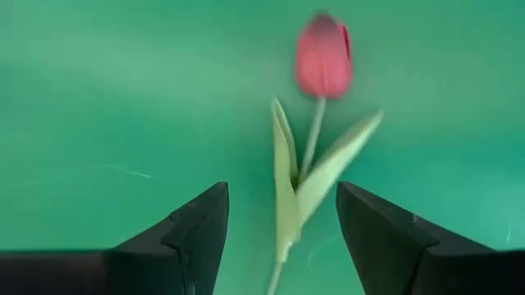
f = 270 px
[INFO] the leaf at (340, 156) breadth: 1.6 cm.
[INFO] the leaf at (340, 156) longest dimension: 7.6 cm.
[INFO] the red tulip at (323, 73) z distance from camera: 15.2 cm.
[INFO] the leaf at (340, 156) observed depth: 17.1 cm.
